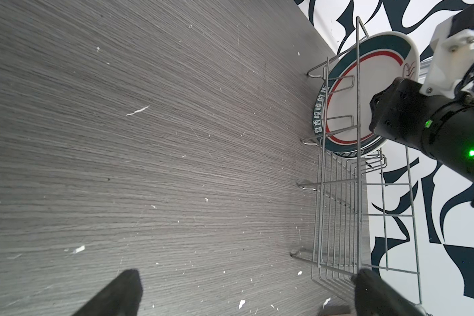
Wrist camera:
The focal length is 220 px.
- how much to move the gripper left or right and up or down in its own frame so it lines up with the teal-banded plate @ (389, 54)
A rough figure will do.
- Move the gripper 24 cm right and 6 cm up.
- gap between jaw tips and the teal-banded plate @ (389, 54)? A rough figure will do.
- Close to 41 cm.
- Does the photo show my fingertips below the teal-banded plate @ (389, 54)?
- Yes.
